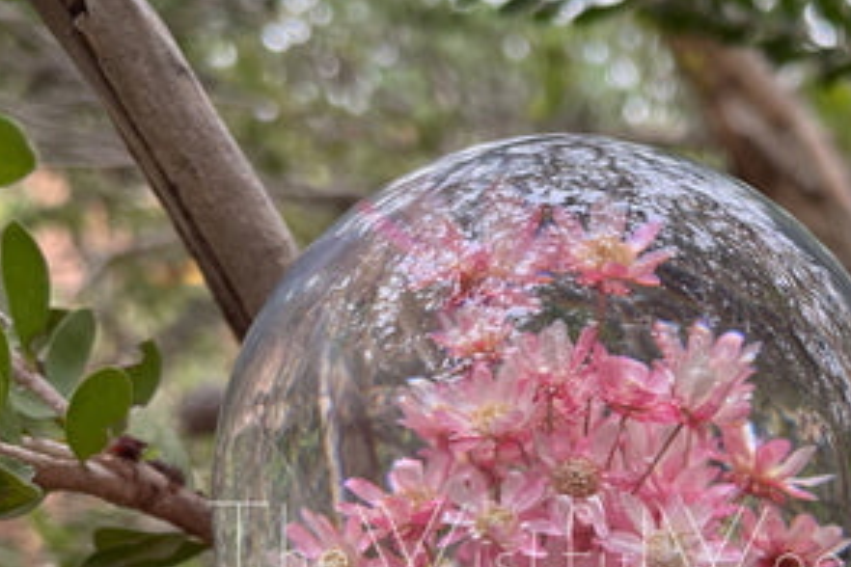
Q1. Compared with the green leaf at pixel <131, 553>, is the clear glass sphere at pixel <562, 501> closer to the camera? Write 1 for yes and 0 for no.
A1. 1

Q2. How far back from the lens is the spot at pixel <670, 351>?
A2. 21.7cm

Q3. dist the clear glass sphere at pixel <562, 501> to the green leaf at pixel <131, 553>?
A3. 7.3cm

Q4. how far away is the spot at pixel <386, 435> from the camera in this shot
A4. 22.3cm

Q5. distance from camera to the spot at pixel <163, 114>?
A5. 25.9cm

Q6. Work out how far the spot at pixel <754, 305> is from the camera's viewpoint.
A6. 22.3cm

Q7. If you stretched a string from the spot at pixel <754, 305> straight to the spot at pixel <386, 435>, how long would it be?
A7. 4.2cm

